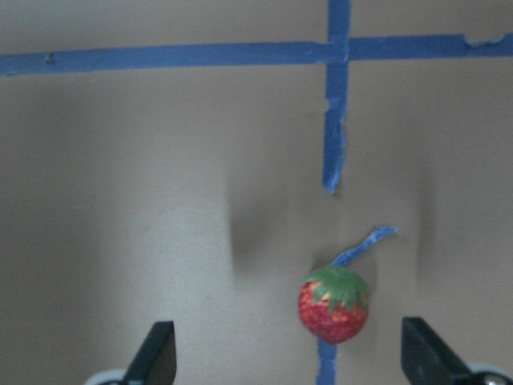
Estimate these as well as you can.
Centering the claw on the red strawberry @ [333, 296] means moving it 19 millimetres right and 16 millimetres up.
